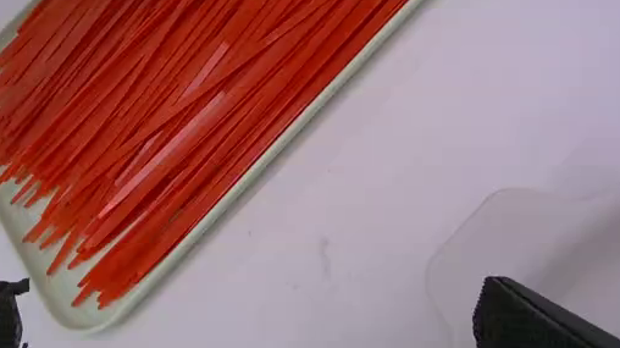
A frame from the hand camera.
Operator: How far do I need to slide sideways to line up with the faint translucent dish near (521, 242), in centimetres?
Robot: Right 9.8 centimeters.
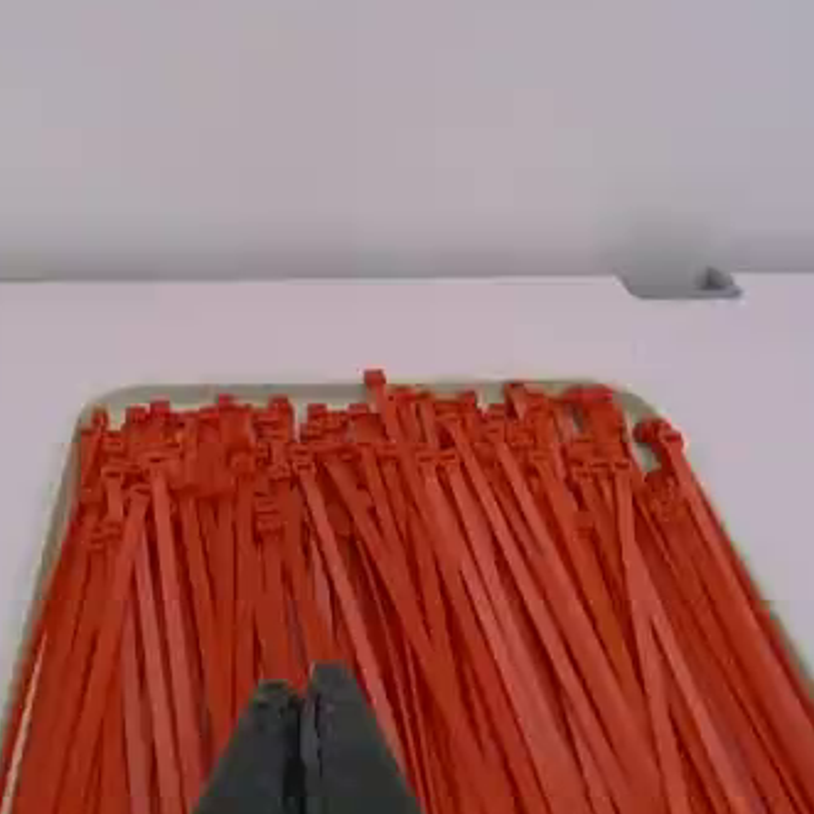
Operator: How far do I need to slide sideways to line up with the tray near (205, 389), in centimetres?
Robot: Left 4.4 centimeters.
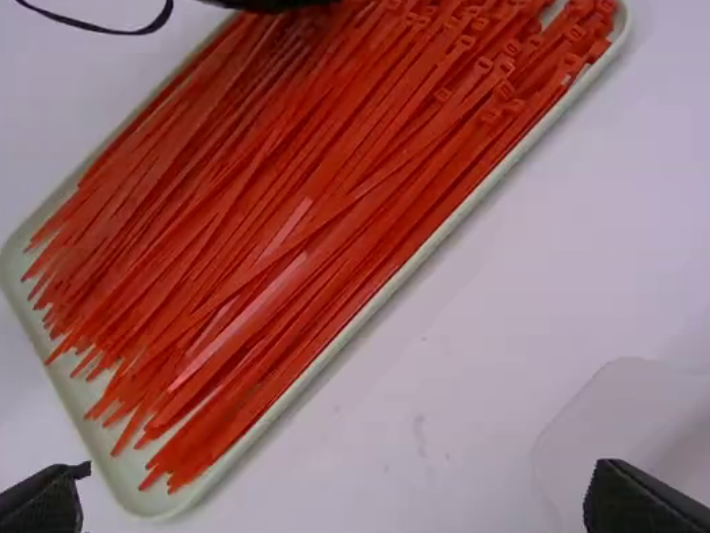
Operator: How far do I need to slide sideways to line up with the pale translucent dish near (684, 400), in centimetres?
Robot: Right 11.2 centimeters.
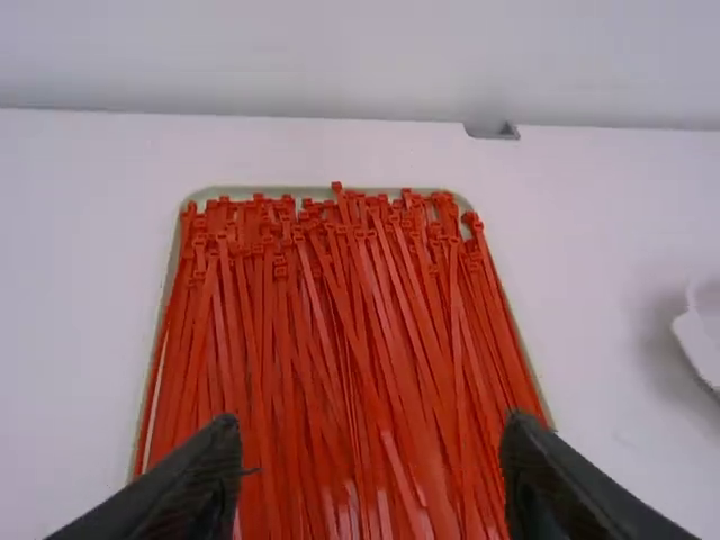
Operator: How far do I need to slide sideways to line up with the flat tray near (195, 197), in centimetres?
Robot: Left 15.2 centimeters.
